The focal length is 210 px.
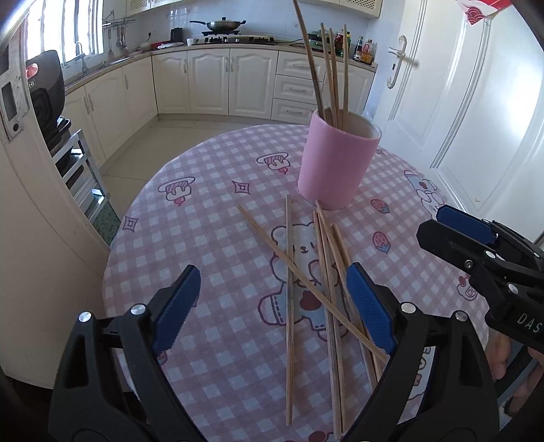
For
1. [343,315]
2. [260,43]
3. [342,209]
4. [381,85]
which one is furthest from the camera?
[260,43]

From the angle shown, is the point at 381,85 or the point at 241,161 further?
the point at 381,85

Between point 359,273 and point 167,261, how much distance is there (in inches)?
7.14

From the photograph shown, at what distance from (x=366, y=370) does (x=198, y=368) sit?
0.150m

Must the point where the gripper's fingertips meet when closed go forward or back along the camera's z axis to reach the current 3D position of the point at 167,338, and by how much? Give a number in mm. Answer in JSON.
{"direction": "back", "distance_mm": 66}

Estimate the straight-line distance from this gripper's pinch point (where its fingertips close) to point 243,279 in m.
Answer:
0.076

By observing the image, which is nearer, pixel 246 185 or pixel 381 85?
pixel 246 185

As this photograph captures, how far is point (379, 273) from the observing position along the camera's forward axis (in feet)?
0.686

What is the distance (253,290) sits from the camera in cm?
18.7

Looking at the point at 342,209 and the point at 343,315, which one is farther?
the point at 342,209

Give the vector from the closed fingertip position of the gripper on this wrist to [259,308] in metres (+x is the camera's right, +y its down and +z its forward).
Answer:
(-0.012, 0.055, 0.045)

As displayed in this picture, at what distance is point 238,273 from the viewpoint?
0.647ft

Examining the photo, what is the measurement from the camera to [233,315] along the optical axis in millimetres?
168

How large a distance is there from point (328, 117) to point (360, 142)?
6.7 centimetres

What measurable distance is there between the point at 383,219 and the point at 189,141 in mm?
1684

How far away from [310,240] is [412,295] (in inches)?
5.66

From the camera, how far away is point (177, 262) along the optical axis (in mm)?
194

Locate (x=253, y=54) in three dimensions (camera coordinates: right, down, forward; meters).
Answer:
(-0.163, -1.272, 1.373)

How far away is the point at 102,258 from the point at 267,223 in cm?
29.0

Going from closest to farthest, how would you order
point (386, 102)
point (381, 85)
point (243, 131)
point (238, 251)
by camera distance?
point (238, 251) → point (243, 131) → point (386, 102) → point (381, 85)

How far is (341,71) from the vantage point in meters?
1.388

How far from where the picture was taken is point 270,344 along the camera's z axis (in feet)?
0.505

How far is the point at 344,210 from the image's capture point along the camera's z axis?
26.9 centimetres

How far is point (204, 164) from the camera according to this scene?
0.993 feet

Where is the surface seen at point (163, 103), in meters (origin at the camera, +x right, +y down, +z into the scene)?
(-1.131, -1.091, 1.738)

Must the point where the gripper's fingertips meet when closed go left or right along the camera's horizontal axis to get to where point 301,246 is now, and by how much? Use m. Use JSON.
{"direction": "right", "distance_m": 0.030}

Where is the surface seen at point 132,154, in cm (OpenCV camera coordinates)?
(-119.2, -46.8, 143.9)
